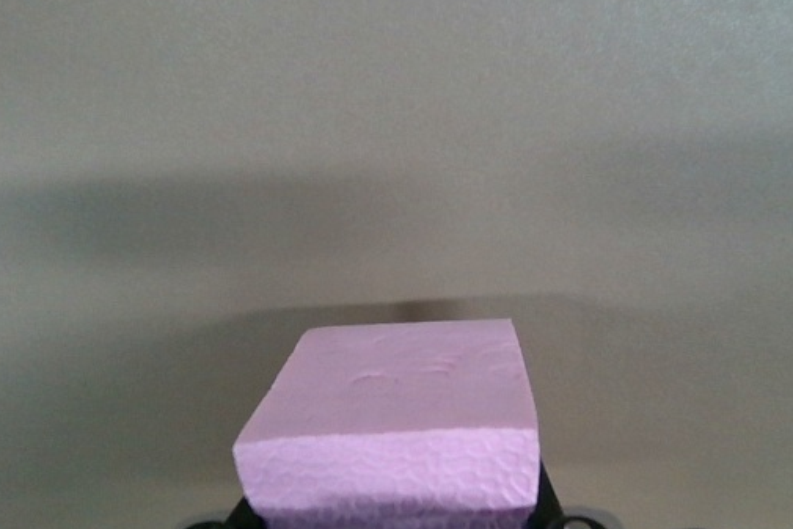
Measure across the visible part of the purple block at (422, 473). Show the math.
Real size ≈ 5.6 cm
Edges: (242, 481), (537, 468)
Apparent size = sqrt((537 - 242)^2 + (481 - 468)^2) = 295 px
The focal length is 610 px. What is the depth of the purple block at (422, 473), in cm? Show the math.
Distance from the camera = focal length * real size / apparent size = 610 * 5.6 / 295 = 11.6 cm
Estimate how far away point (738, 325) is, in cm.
22.2
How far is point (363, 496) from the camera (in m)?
0.113
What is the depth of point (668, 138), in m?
0.205
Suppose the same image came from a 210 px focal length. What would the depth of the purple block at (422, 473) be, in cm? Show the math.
Distance from the camera = focal length * real size / apparent size = 210 * 5.6 / 295 = 4.0 cm
